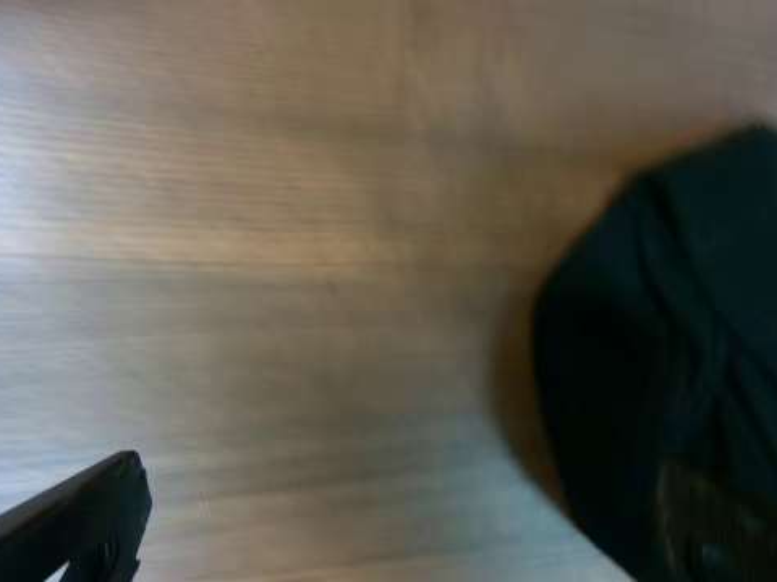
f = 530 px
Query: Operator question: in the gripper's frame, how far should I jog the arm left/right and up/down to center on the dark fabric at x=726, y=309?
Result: right: 13.5 cm, then down: 3.1 cm
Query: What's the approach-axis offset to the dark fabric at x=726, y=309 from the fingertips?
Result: around 12.3 cm
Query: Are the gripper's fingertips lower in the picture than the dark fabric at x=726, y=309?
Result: yes
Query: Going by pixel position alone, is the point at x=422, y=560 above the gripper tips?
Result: no
